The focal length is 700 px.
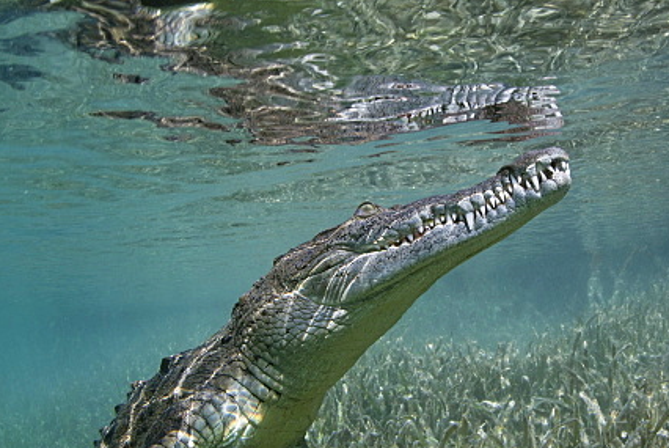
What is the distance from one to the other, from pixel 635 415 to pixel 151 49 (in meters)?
7.47

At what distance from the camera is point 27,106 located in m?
12.3

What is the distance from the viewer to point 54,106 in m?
12.3

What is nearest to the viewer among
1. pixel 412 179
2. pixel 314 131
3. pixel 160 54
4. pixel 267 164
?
pixel 160 54

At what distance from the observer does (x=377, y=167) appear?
18008mm

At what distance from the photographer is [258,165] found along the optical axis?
1730cm

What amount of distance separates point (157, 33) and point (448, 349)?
749 centimetres

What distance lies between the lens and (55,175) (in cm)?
1748

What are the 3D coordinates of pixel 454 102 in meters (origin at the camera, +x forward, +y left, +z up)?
(12.58, -2.22, 2.17)

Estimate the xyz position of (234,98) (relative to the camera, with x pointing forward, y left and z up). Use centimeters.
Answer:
(1189, 152, 202)

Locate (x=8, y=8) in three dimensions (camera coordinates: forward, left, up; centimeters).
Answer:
(863, 353, 238)

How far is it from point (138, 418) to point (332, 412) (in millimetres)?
4661

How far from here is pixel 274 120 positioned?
43.5 ft

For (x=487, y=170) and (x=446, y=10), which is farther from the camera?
(x=487, y=170)

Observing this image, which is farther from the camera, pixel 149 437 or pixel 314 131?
pixel 314 131

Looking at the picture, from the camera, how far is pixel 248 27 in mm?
9150

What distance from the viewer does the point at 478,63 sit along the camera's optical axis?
10.8 metres

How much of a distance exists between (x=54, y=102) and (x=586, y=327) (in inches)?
390

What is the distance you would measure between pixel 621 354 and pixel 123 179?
12616 mm

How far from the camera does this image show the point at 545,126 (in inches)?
605

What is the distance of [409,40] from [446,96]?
2679mm

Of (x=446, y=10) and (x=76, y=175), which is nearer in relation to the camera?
(x=446, y=10)

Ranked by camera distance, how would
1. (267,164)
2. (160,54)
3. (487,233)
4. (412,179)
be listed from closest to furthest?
(487,233), (160,54), (267,164), (412,179)
